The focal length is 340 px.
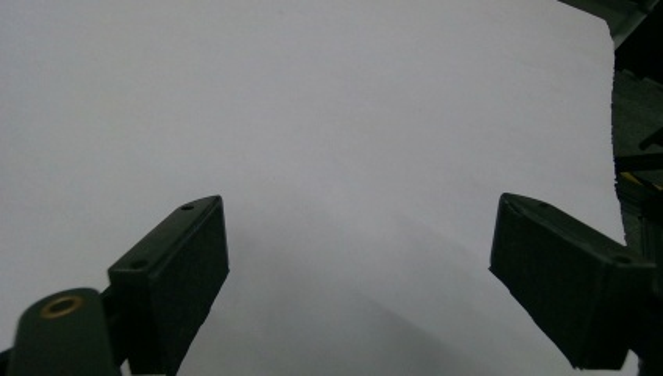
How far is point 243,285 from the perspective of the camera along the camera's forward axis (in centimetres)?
12.3

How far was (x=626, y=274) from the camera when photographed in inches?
2.45

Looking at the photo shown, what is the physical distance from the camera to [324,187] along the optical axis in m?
0.157

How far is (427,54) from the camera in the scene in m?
0.245

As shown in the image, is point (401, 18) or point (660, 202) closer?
point (401, 18)

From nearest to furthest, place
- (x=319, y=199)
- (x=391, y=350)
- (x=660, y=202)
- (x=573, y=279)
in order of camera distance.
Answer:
(x=573, y=279), (x=391, y=350), (x=319, y=199), (x=660, y=202)

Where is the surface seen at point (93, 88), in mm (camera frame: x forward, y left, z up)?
(165, 116, 48)

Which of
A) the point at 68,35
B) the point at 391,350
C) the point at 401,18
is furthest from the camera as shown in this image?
the point at 401,18

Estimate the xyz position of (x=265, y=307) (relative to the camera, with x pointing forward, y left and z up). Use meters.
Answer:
(0.120, 0.023, -0.042)

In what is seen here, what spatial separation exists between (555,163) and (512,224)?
143mm

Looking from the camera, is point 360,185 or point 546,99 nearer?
point 360,185

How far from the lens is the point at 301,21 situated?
0.238 metres

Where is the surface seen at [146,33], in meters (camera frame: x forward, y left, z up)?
(0.198, 0.108, 0.090)

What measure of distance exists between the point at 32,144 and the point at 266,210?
0.331 feet

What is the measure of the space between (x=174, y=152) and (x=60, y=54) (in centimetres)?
9.1

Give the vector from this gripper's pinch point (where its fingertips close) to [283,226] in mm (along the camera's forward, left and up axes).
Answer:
(29, 28, -9)

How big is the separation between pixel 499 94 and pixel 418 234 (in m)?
0.139

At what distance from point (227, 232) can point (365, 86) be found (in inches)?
4.91

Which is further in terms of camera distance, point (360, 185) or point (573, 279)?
point (360, 185)

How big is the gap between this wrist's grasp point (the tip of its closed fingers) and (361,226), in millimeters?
38

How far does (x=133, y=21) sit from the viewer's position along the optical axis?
202 millimetres

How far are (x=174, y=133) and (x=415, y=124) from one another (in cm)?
12.8

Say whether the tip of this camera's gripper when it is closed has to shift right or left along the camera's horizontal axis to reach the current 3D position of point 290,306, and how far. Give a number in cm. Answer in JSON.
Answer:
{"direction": "left", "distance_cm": 2.3}

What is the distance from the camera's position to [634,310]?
0.064 metres

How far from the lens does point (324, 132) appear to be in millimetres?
178

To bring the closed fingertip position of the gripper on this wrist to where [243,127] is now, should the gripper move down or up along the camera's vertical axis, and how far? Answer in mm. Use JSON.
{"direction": "up", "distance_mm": 36}

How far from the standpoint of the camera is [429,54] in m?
0.245
